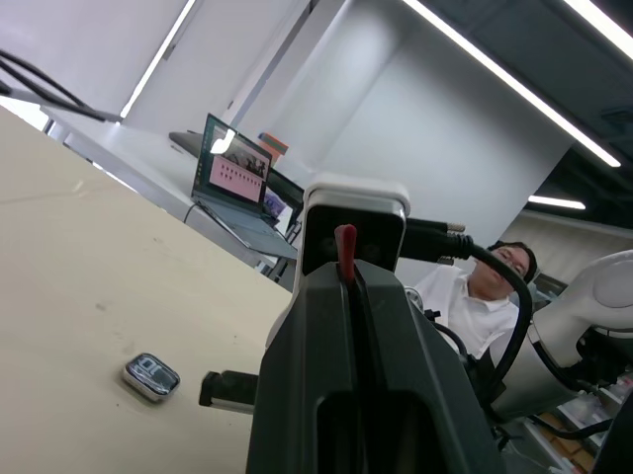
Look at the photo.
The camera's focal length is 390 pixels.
For this image, determine the depth of the surface at x=148, y=245.
[A] 35.9 inches
[B] 20.2 inches
Answer: [B]
Please identify which of the surface at x=242, y=229 and the surface at x=595, y=290 is nearest the camera.
[A] the surface at x=595, y=290
[B] the surface at x=242, y=229
Answer: [A]
What's the additional depth of the surface at x=254, y=200 compared with the surface at x=524, y=397?
[A] 5.1 inches
[B] 20.1 inches
[C] 10.1 inches
[D] 40.2 inches
Answer: [D]
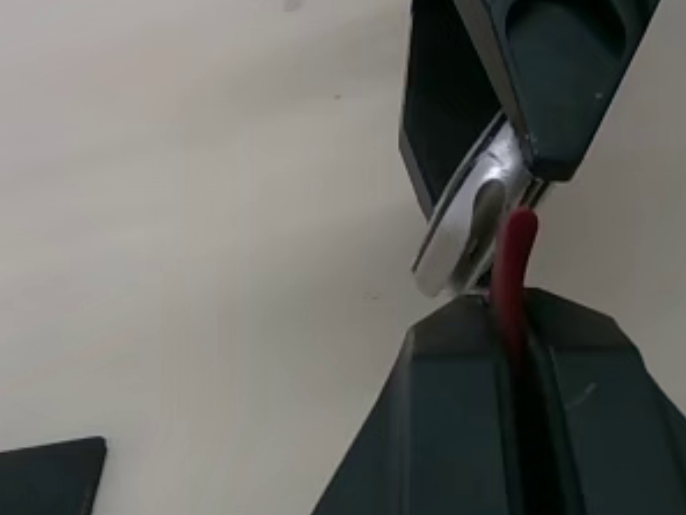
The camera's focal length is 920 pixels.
For this image, determine the depth of the surface at x=225, y=26.
[A] 20.9 inches
[B] 13.9 inches
Answer: [B]
Please identify which of the maroon strap near x=515, y=249 and the surface at x=17, y=358 is nearest the camera.
[A] the surface at x=17, y=358
[B] the maroon strap near x=515, y=249
Answer: [B]
